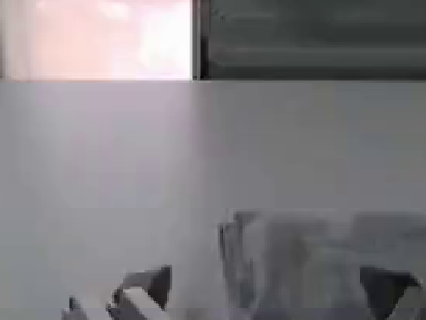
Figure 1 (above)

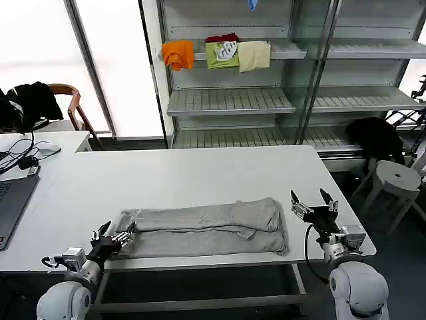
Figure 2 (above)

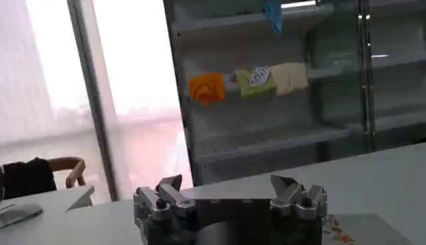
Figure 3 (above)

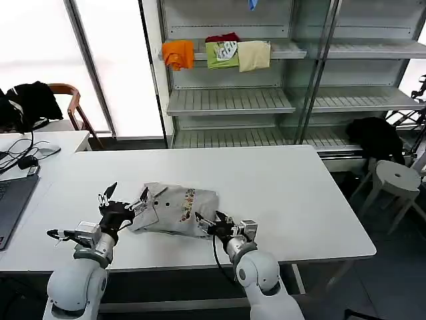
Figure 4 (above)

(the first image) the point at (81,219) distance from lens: 31.4 cm.
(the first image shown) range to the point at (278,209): 32.5 cm.
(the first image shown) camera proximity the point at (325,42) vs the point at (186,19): The point at (325,42).
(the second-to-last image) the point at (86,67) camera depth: 166.3 cm.
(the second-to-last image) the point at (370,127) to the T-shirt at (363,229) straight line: 99.3 cm.
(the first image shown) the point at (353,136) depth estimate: 45.4 cm.
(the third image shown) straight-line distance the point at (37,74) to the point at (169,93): 101.0 cm.
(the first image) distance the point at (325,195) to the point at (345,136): 12.6 cm.
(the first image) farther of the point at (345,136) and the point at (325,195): The point at (345,136).
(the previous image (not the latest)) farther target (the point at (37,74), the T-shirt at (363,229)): The point at (37,74).
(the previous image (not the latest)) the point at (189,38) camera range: 134.6 cm.
